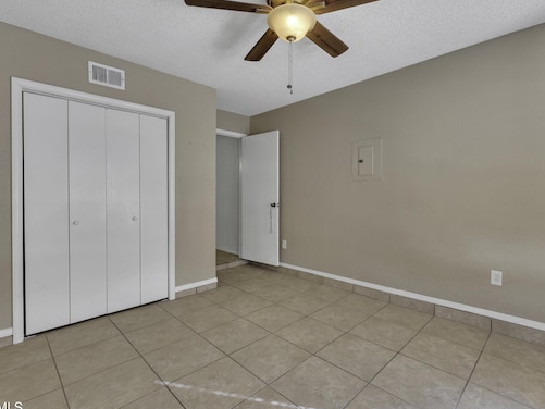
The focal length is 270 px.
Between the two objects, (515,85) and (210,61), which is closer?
(515,85)

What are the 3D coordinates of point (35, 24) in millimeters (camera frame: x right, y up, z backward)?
(-1820, 1402, -2243)

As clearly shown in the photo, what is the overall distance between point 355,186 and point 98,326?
2880 mm

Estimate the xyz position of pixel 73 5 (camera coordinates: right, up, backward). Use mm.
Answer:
(-1376, 1393, -1994)

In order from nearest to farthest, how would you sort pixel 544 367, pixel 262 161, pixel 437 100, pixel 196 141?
pixel 544 367 < pixel 437 100 < pixel 196 141 < pixel 262 161

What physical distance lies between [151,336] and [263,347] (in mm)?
954

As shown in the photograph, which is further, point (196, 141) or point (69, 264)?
point (196, 141)

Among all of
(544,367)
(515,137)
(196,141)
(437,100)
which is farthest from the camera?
(196,141)

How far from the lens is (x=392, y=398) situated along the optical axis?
5.11 ft

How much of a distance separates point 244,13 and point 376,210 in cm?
224

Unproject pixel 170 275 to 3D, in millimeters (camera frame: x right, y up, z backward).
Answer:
(-1095, -774, -3125)

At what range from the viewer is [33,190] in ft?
7.84

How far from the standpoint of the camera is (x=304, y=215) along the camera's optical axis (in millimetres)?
3768

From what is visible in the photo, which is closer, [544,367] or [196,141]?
[544,367]

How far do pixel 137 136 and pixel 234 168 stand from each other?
7.91 feet

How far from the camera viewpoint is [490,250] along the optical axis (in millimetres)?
2191

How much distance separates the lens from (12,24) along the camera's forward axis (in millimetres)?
2259

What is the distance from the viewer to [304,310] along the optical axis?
276 cm

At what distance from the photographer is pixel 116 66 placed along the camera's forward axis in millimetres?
2723

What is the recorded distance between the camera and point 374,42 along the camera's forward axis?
2245 mm

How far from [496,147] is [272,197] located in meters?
2.72

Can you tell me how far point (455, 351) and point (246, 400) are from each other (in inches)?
60.9

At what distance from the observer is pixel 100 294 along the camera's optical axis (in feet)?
8.96
